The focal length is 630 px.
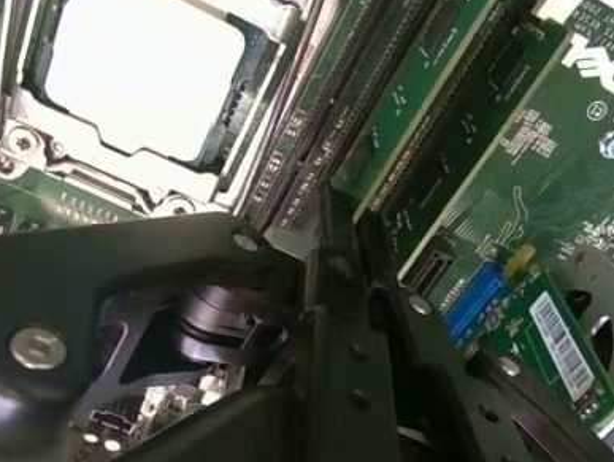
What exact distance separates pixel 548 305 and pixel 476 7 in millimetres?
74

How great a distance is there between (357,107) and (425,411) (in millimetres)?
91

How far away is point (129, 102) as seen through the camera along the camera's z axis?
16.3 cm

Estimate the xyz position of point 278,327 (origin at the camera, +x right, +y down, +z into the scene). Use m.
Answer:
(-0.005, 0.019, 0.119)

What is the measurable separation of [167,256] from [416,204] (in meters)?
0.08

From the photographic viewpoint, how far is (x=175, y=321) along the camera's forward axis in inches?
4.34

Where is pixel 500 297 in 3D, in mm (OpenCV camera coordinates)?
(55, 19, 180)

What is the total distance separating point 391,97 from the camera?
0.16m

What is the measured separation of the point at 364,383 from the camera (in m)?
0.09

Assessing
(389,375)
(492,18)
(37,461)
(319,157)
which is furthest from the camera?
(319,157)

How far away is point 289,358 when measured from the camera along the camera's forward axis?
10.2 centimetres

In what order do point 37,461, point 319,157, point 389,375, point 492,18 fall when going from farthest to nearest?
1. point 319,157
2. point 492,18
3. point 389,375
4. point 37,461

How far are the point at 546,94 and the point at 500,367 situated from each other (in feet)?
0.27

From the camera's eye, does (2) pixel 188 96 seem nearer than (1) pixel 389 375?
No

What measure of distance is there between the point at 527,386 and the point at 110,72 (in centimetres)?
12.2

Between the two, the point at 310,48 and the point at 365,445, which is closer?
the point at 365,445

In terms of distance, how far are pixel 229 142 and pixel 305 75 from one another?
0.03m

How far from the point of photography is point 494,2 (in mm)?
141

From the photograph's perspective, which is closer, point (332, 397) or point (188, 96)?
point (332, 397)

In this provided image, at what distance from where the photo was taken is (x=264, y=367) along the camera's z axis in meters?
0.12

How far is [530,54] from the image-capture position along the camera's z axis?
0.453 ft

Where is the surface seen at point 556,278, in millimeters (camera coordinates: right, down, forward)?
(65, 13, 164)

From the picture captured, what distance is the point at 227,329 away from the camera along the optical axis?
114 millimetres
